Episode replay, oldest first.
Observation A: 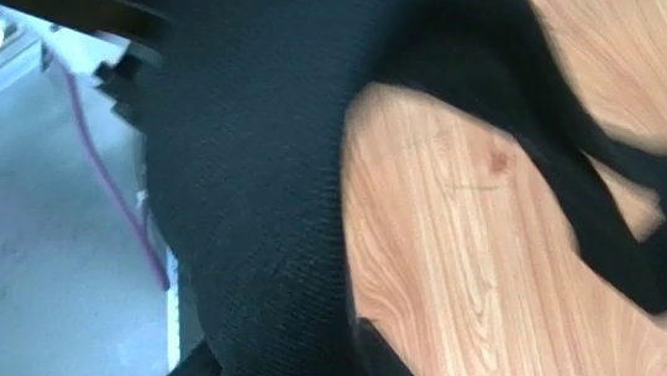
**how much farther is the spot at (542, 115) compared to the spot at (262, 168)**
6.3 cm

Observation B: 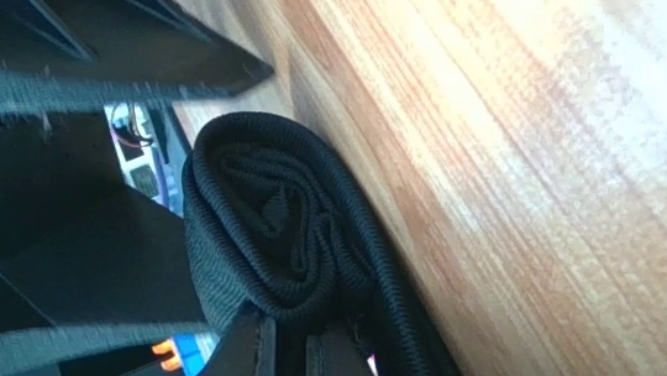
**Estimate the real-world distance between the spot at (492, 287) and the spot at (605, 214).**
3.1 cm

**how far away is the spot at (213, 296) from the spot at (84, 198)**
11.3 cm

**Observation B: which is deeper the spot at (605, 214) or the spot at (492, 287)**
The spot at (492, 287)

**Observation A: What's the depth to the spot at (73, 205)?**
73.4 cm

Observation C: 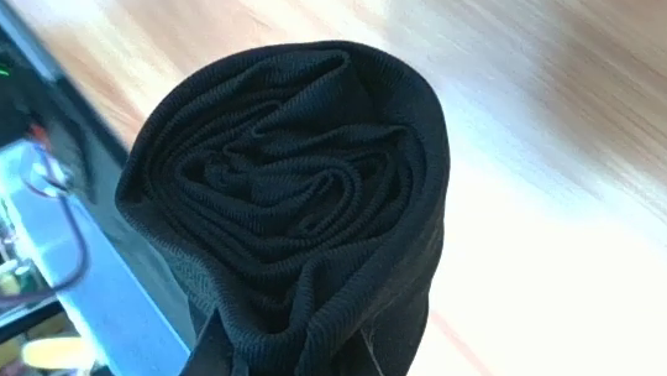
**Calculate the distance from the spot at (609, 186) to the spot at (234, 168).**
8.2 cm

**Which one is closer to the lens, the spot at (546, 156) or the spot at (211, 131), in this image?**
The spot at (211, 131)

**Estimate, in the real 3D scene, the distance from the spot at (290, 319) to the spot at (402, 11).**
11.0 cm

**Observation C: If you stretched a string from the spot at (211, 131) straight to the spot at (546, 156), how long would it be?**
7.9 cm

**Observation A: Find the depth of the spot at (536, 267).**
46.8 cm

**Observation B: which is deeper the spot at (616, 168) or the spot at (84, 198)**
The spot at (84, 198)

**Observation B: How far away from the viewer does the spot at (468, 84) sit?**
8.1 cm

